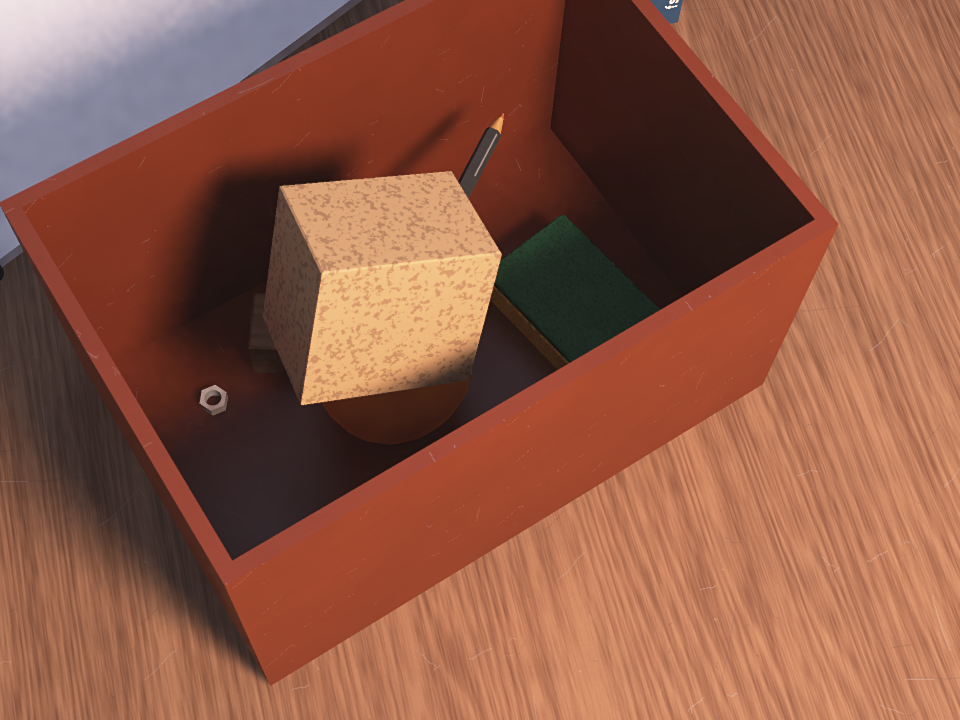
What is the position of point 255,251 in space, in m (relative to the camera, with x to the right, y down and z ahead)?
(-0.117, -0.057, 0.791)

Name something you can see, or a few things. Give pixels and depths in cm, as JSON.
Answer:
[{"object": "box", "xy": [377, 284], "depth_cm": 63.0}, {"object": "sponge", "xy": [566, 293], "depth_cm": 79.3}]

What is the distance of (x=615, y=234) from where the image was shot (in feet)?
2.756

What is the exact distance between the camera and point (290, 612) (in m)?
0.655

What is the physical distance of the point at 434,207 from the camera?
66.0 centimetres

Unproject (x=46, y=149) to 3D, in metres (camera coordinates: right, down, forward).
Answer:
(-0.243, -0.118, 0.849)

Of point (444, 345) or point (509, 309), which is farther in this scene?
point (509, 309)

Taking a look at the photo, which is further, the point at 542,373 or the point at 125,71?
the point at 125,71

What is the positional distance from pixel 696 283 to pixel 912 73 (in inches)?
8.42

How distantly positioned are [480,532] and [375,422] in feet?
0.240

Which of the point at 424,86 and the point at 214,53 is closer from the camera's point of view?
the point at 424,86

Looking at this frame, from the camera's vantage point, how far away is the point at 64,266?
2.301 feet

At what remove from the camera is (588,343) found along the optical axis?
782 mm

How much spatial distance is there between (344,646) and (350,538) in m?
0.141

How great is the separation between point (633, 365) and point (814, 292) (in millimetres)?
220

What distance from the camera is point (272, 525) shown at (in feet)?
2.508

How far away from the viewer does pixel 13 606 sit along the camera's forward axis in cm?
74.7

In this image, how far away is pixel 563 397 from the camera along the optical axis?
2.065ft
